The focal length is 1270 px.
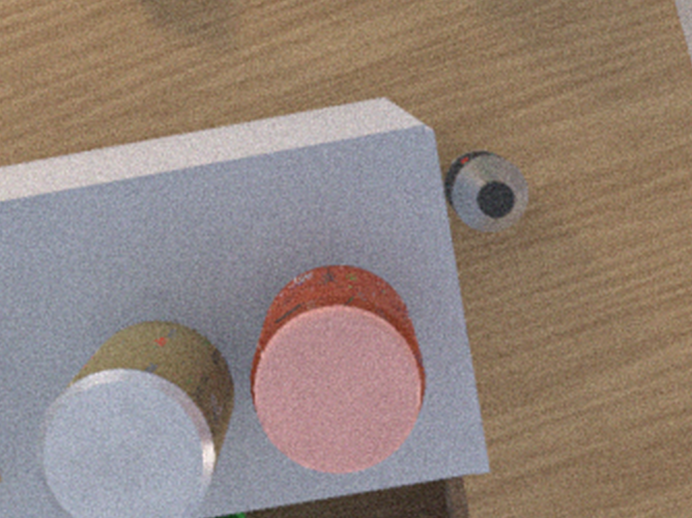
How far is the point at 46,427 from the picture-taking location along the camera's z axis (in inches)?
20.30

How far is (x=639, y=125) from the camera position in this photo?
1178mm

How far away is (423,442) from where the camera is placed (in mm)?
630

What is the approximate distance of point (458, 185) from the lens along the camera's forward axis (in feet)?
3.548

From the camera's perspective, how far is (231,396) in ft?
1.977

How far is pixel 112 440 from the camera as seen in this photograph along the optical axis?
51.5 cm

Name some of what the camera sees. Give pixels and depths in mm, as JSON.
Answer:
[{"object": "bottle", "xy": [485, 191], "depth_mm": 1043}]
